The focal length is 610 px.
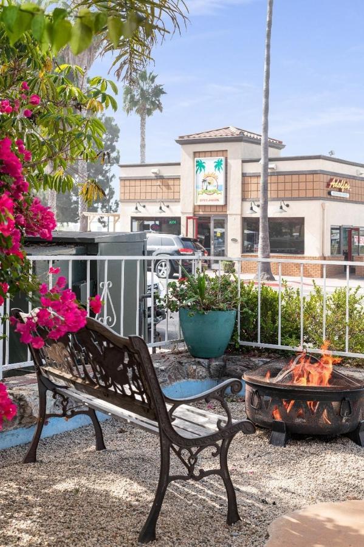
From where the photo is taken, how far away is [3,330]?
470 cm

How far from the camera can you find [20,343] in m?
5.37

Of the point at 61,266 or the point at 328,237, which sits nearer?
the point at 61,266

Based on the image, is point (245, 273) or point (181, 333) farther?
point (245, 273)

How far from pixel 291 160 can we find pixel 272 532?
2858 centimetres

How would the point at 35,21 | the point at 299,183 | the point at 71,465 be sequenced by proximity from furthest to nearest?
the point at 299,183 > the point at 71,465 > the point at 35,21

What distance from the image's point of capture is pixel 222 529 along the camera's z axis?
10.7 ft

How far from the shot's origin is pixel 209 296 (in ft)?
20.2

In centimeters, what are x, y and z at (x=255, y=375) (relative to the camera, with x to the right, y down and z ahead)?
(64, 88, 523)

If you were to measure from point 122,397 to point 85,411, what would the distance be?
3.13 feet

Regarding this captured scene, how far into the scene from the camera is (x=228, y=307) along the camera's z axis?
6270 mm

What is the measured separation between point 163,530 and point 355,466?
1.81 metres

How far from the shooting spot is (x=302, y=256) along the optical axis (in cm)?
3077

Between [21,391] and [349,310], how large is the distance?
3477mm

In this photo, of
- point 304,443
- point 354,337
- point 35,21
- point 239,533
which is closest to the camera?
point 35,21

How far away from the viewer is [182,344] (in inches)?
279

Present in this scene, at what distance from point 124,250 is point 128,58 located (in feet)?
6.63

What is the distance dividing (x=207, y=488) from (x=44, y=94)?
3558 mm

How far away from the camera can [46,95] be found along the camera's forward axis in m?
5.49

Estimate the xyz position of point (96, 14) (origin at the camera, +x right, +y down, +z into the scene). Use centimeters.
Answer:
(-23, -71, 166)

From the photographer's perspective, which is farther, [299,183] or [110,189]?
[110,189]

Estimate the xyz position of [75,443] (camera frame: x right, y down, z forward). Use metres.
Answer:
(-0.83, 1.32, 4.70)

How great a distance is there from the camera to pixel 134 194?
3616 centimetres
